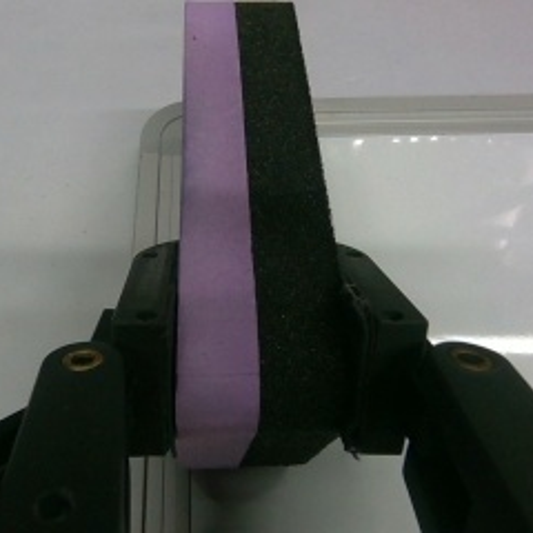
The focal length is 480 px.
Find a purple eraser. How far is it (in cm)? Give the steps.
Location: (216, 343)
Edges: (183, 235), (249, 235)
Size in the image = 249 − 183 = 66 px
Real size ≈ 1.1 cm
Distance = focal length × real size / size in the image = 480 × 1.1 / 66 = 8.0 cm
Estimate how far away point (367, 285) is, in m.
0.082
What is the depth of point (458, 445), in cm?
5.8
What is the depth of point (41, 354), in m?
0.138
